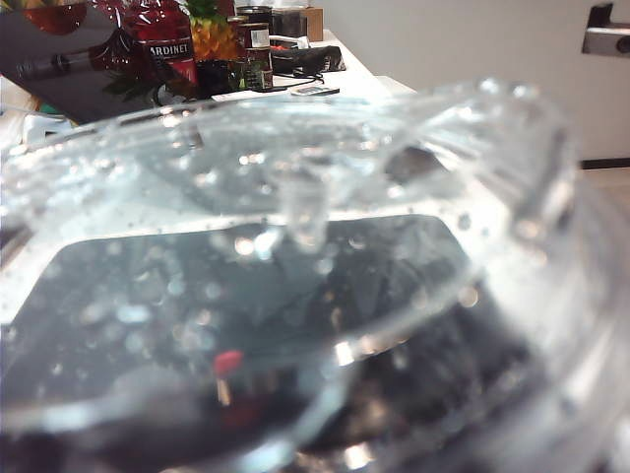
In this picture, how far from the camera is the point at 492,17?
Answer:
Relative to the camera, the point at 492,17 sits at a depth of 157.8 centimeters.
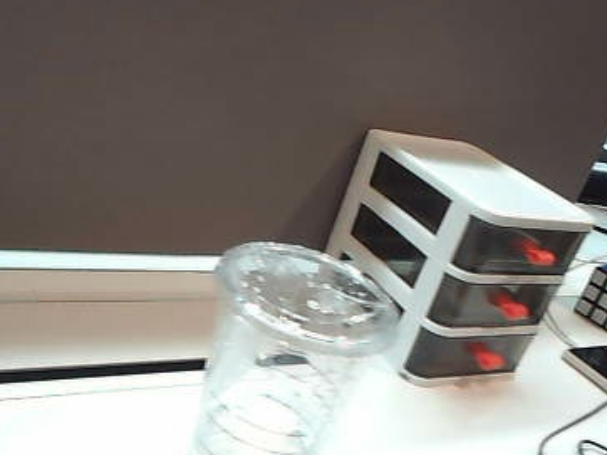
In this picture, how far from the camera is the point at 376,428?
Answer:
Relative to the camera, the point at 376,428 sits at a depth of 54.4 centimeters.
